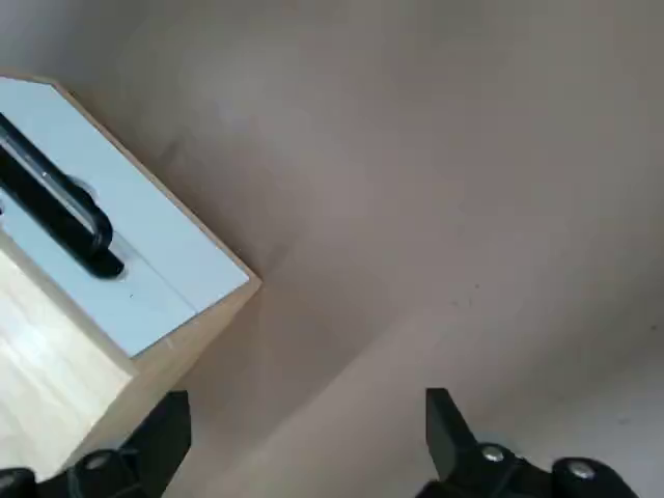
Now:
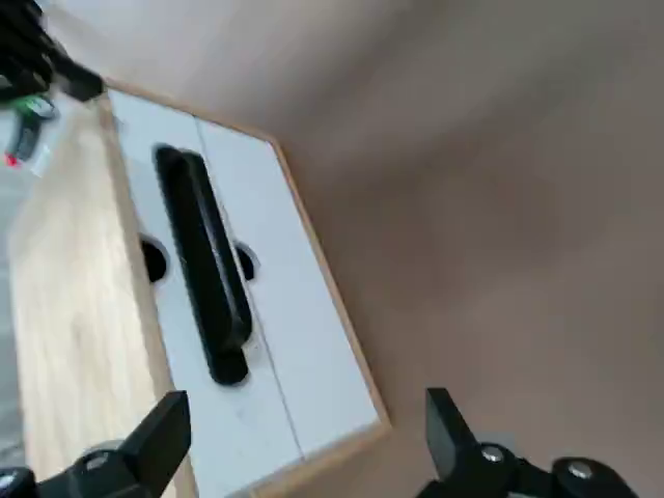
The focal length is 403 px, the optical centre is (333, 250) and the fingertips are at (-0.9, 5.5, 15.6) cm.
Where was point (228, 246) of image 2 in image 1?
[58, 171]
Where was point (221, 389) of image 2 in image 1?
[104, 281]
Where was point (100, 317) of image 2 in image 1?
out of view
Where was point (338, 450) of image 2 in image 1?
[225, 303]
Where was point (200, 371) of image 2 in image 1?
[79, 273]
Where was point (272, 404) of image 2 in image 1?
[154, 283]
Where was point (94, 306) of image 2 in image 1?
out of view
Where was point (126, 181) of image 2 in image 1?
out of view
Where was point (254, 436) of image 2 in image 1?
[150, 306]
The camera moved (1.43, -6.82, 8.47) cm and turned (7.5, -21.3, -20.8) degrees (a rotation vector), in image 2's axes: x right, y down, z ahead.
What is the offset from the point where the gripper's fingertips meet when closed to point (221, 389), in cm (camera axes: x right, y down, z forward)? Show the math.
Match in image 1: (104, 281)
Lens distortion: small
Without the rotation = (104, 281) rotated by (-7.5, 21.3, 20.8) degrees = (265, 278)
Disparity in y = 278 - 389 = -111 px
Pixels from centre = 278 - 250 = 28 px
Depth = (focal length * move down - pixels from centre * move ahead) / disparity = (403 * (-6.82) - 28 * 8.47) / (-111) = (-2748.46 - 237.16) / (-111) = -2985.62 / (-111) = 26.9 cm
Right of the camera = (x - centre x) * depth / focal length = (221 - 333) * 26.9 / 403 = -7.5 cm
Down from the camera = (y - centre y) * depth / focal length = (389 - 250) * 26.9 / 403 = 9.3 cm
Offset = (right, down, depth) - fingertips = (-7.5, 9.3, 26.9) - (-0.9, 5.5, 15.6) = (-6.6, 3.8, 11.3) cm
Would the fingertips close on that exact spot? no
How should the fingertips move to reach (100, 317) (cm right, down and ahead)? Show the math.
Match in image 1: out of view, so can't triangulate
Estimated depth: about 28.6 cm
Right of the camera: about -16.7 cm
Down from the camera: about 4.8 cm
Offset = (right, down, depth) - fingertips = (-16.7, 4.8, 28.6) - (-0.9, 5.5, 15.6) = (-15.8, -0.7, 13.0) cm
Would the fingertips close on that exact spot? no
